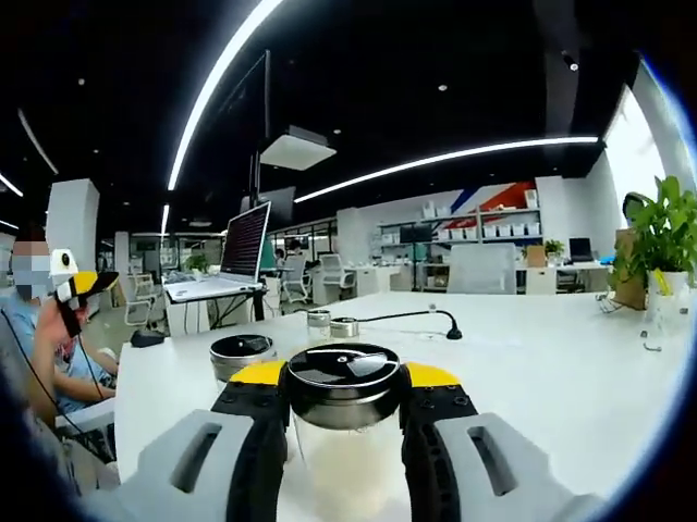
Input: Who's farther from the camera here, the seasoning bottle at (x=345, y=435) or point (x=265, y=261)?
A: point (x=265, y=261)
B: the seasoning bottle at (x=345, y=435)
Output: A
Input: How much more distant than the shiny dark lid at (x=345, y=378) is point (x=504, y=158)?
A: 2.12 meters
B: 3.54 meters
Output: B
Input: For point (x=408, y=209) and point (x=314, y=272), which is farther from the camera?
A: point (x=408, y=209)
B: point (x=314, y=272)
Output: A
Input: Between the shiny dark lid at (x=345, y=378) and the seasoning bottle at (x=345, y=435), how far is it?
A: 0.06 meters
B: 0.03 meters
C: 0.08 meters
D: 0.04 meters
Output: B
Input: Find the depth of point (x=392, y=206).
A: 34.73 meters
B: 5.68 meters
C: 18.99 meters
D: 10.38 meters
Output: B
